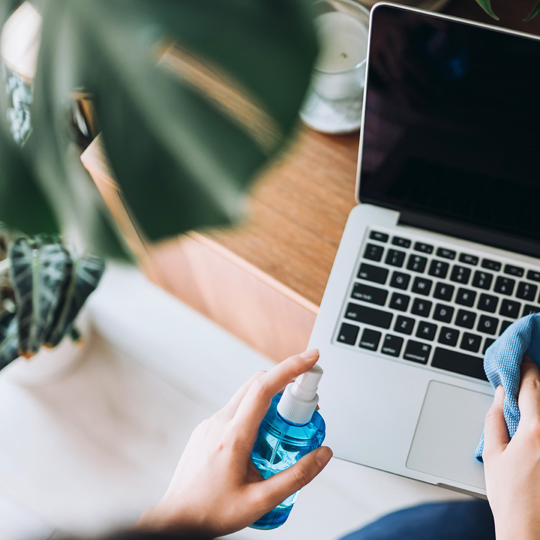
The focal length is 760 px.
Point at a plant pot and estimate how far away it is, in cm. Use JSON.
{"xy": [53, 358], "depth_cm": 96.7}
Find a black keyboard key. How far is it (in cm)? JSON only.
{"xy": [458, 363], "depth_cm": 59.7}
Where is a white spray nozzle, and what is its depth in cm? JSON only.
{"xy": [301, 397], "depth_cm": 53.1}
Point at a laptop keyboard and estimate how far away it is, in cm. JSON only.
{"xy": [496, 296], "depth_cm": 61.3}
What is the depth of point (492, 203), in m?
0.609
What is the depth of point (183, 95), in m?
0.320
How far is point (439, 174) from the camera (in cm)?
60.4
